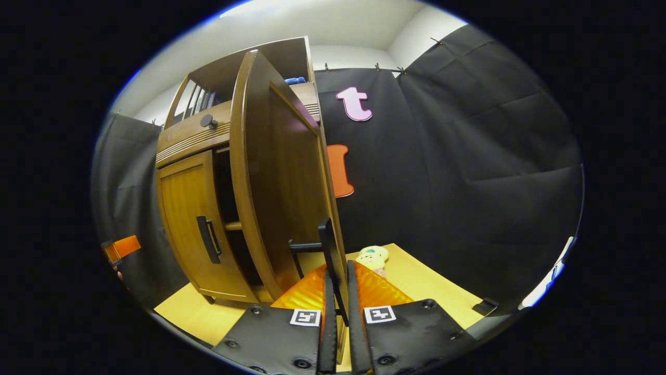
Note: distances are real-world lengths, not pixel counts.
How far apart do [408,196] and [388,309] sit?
940mm

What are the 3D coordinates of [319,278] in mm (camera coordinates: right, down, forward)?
(-11, 69, 101)

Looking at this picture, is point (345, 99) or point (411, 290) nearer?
point (411, 290)

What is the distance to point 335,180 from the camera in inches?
34.89

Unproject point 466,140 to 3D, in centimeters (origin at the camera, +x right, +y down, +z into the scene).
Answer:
(70.1, -30.3, 63.0)

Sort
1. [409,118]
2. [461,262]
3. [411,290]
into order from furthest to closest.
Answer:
[409,118] → [461,262] → [411,290]

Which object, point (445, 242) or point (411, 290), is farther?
point (445, 242)

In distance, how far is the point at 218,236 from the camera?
1.127 ft

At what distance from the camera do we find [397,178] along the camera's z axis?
89.9cm

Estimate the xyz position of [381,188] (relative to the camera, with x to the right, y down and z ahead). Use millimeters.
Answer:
(265, -18, 901)

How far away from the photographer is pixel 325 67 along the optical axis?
0.87m

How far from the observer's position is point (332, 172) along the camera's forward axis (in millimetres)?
882

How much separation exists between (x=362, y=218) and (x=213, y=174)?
30.25 inches

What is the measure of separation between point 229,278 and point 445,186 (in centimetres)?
108.6

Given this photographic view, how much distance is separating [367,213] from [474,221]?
62.8 cm

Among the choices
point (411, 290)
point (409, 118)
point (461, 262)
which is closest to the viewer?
point (411, 290)

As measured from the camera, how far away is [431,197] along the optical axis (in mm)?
877

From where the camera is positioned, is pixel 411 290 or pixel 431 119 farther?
pixel 431 119

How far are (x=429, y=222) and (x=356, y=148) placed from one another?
2.244ft

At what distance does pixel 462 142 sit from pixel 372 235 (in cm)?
79.2

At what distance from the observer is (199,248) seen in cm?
33.3

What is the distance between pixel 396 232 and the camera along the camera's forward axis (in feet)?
3.02

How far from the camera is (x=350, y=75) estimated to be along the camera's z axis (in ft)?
2.85
